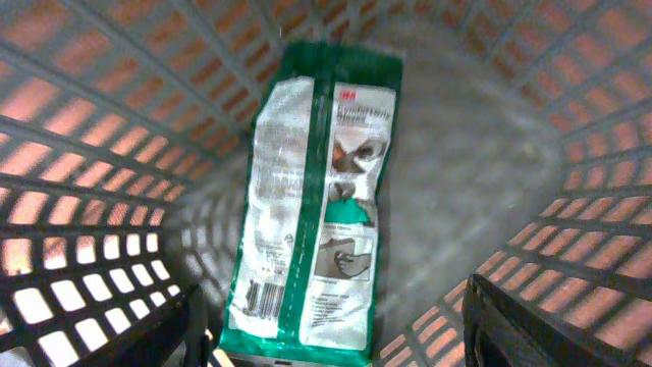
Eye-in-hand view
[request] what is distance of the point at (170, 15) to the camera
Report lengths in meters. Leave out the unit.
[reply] 0.179
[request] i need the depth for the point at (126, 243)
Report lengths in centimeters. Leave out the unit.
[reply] 28.6
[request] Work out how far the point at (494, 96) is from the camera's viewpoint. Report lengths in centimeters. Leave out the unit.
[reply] 30.8
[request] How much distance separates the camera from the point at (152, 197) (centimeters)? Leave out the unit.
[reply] 29.8
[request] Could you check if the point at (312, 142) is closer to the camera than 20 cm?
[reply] No
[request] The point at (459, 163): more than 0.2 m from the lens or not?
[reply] Yes
